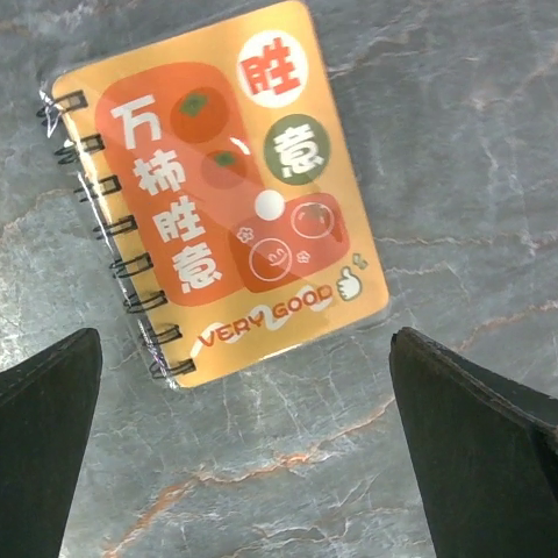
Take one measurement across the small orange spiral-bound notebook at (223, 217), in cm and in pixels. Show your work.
Real span: about 10.4 cm
Edge pixels: (166, 39), (268, 356)
Span in pixels = sqrt((268 - 166)^2 + (356 - 39)^2) = 333 px
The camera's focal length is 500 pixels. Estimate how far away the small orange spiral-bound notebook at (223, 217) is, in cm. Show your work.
Distance = focal length * real span / span in pixels = 500 * 10.4 / 333 = 15.6 cm
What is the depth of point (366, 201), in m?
0.176
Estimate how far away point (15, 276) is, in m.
0.166
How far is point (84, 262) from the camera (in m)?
0.168
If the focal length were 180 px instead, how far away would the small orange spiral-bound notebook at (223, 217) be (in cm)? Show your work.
Distance = focal length * real span / span in pixels = 180 * 10.4 / 333 = 5.6 cm
